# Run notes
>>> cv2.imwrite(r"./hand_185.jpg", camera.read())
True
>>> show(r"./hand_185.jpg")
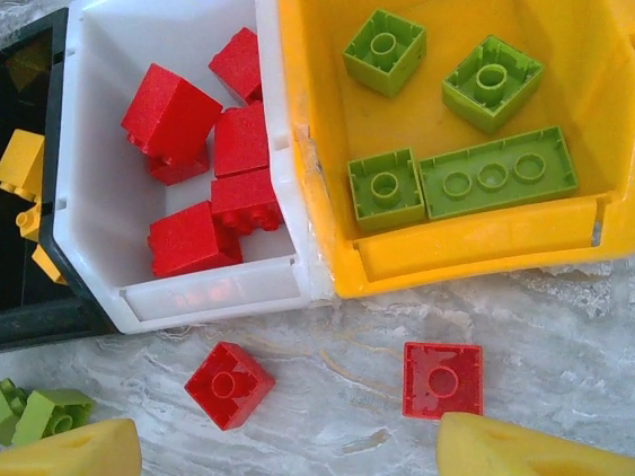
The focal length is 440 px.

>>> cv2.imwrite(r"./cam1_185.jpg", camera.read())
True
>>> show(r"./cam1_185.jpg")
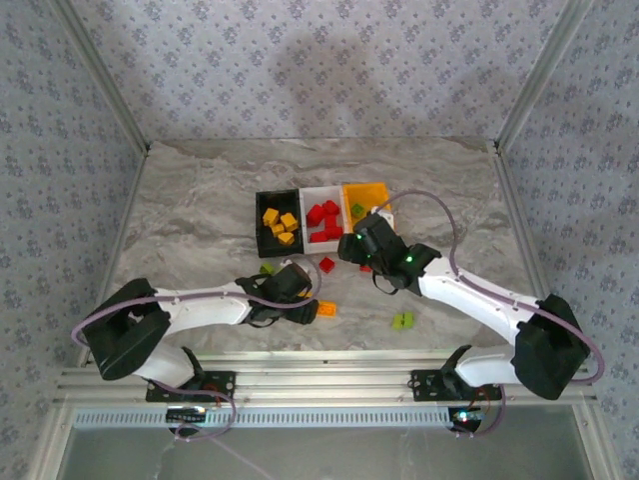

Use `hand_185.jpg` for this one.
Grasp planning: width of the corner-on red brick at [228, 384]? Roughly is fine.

4 centimeters

